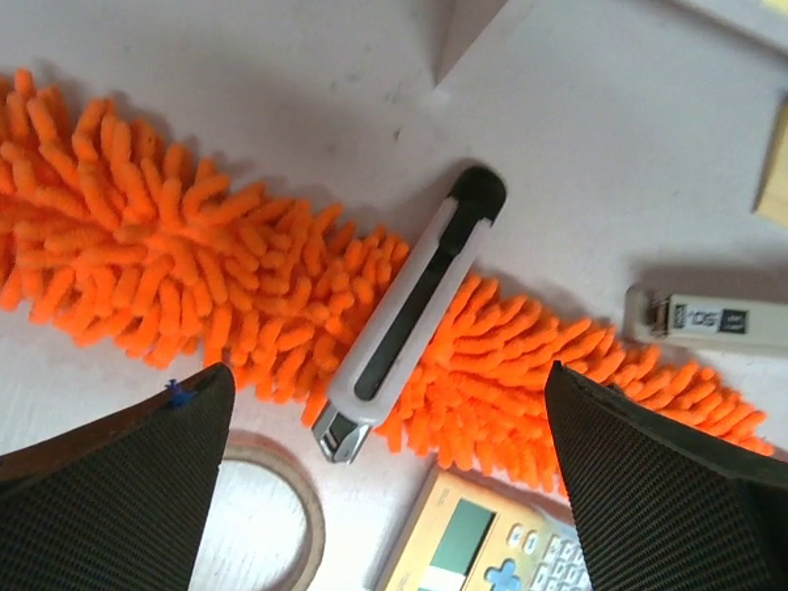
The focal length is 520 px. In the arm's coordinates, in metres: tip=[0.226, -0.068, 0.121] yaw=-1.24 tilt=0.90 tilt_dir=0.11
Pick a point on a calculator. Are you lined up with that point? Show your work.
Calculator: at (479, 560)
Spot straight below the gripper: (347, 357)
Offset right in the picture ≈ 0.074 m
Offset up in the picture ≈ -0.110 m
Picture right, in the arm's axes = (cos(yaw), sin(yaw)) = (cos(-1.24), sin(-1.24)) = (0.325, -0.946)
Picture up, in the arm's axes = (-sin(yaw), cos(yaw)) = (0.946, 0.325)
Move = offset right × picture right + offset up × picture up = 0.074 × (0.325, -0.946) + (-0.110) × (0.946, 0.325) = (-0.080, -0.106) m
New position = tip + move = (0.226, -0.068) + (-0.080, -0.106) = (0.146, -0.174) m
Distance to move = √((-0.080)² + (-0.106)²) = 0.133 m
Lined up (within 0.02 m)? 0.133 ≥ 0.02, so no
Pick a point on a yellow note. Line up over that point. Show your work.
Yellow note: at (784, 203)
Spot straight below the gripper: (347, 357)
Offset right in the picture ≈ 0.290 m
Offset up in the picture ≈ 0.087 m
Picture right, in the arm's axes = (cos(yaw), sin(yaw)) = (cos(-1.24), sin(-1.24)) = (0.325, -0.946)
Picture up, in the arm's axes = (-sin(yaw), cos(yaw)) = (0.946, 0.325)
Move = offset right × picture right + offset up × picture up = 0.290 × (0.325, -0.946) + 0.087 × (0.946, 0.325) = (0.177, -0.246) m
New position = tip + move = (0.226, -0.068) + (0.177, -0.246) = (0.403, -0.314) m
Distance to move = √(0.177² + (-0.246)²) = 0.303 m
Lined up before the move (within 0.02 m)? 0.303 ≥ 0.02, so no
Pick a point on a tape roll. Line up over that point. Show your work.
Tape roll: at (255, 452)
Spot straight below the gripper: (347, 357)
Offset right in the picture ≈ -0.037 m
Offset up in the picture ≈ -0.049 m
Picture right, in the arm's axes = (cos(yaw), sin(yaw)) = (cos(-1.24), sin(-1.24)) = (0.325, -0.946)
Picture up, in the arm's axes = (-sin(yaw), cos(yaw)) = (0.946, 0.325)
Move = offset right × picture right + offset up × picture up = -0.037 × (0.325, -0.946) + (-0.049) × (0.946, 0.325) = (-0.058, 0.019) m
New position = tip + move = (0.226, -0.068) + (-0.058, 0.019) = (0.168, -0.049) m
Distance to move = √((-0.058)² + 0.019²) = 0.061 m
Lined up before the move (within 0.02 m)? 0.061 ≥ 0.02, so no
